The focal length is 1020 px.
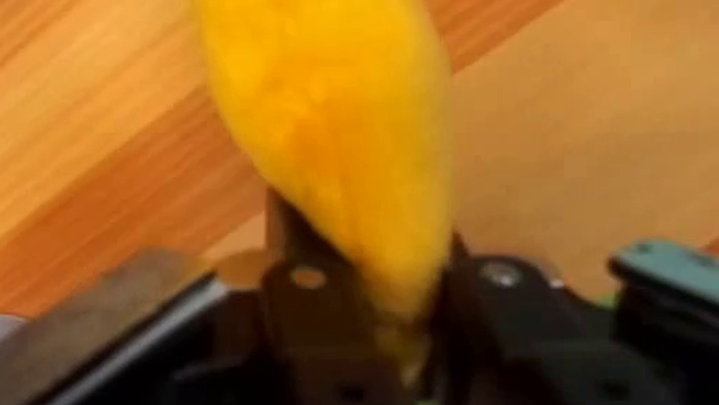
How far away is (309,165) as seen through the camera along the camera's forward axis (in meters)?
0.14

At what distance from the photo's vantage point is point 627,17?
8.53 inches

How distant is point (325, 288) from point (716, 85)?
122mm

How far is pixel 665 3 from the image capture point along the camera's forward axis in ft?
0.71

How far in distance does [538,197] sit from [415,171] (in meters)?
0.09

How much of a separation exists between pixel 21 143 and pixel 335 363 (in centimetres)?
14.5

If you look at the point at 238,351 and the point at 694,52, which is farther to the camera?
the point at 694,52

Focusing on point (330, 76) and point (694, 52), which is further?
point (694, 52)

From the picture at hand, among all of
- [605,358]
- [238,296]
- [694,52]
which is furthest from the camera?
[694,52]

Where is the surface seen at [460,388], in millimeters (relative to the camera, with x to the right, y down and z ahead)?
(12, 23, 134)

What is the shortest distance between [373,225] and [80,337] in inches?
1.80

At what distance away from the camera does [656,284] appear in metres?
0.13

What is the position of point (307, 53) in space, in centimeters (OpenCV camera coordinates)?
(-0.7, -2.1, 14.1)

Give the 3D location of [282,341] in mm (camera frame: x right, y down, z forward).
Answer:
(-9, 15, 114)

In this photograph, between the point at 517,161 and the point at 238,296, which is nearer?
the point at 238,296

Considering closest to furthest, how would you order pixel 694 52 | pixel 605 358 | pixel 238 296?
pixel 605 358 < pixel 238 296 < pixel 694 52

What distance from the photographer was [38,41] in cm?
21.9

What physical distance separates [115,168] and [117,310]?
0.11m

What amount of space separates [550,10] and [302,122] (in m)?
0.09

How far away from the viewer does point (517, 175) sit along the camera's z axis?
0.23 meters

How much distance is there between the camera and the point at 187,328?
0.12 m

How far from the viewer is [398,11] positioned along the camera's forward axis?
142mm

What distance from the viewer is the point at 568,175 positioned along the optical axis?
22.7cm
